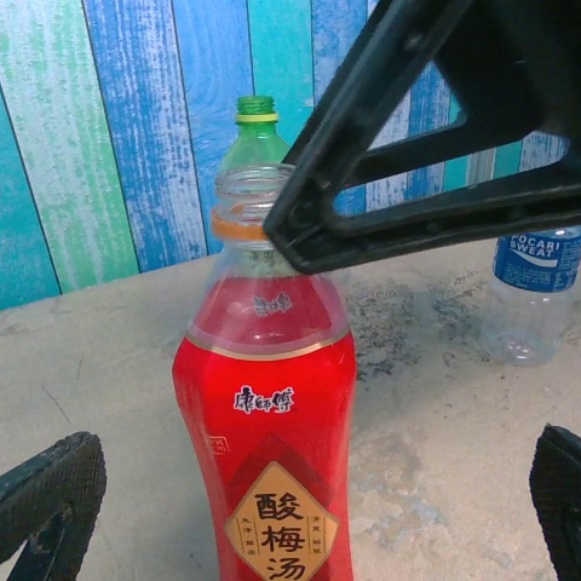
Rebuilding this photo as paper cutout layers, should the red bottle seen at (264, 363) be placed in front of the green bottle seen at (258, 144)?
yes

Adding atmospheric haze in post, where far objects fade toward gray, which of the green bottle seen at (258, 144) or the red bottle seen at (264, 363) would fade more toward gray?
the green bottle

